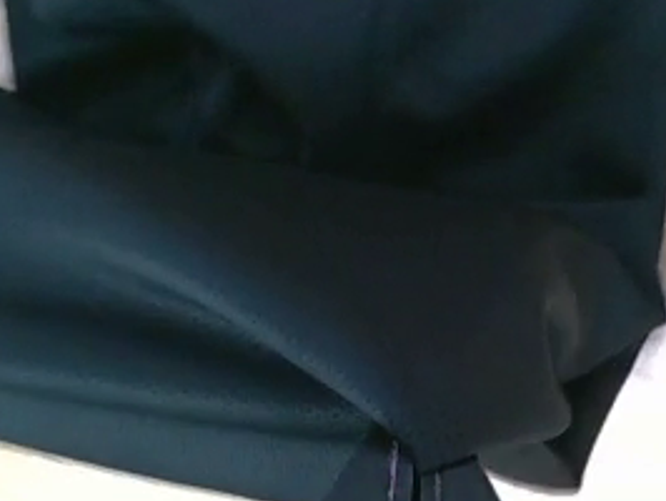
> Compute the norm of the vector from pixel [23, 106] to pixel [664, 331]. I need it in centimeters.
21.7 centimetres
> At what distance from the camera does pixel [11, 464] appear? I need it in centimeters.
43.2 centimetres
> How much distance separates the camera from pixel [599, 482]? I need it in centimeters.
27.7 centimetres
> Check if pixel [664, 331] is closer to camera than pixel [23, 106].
Yes
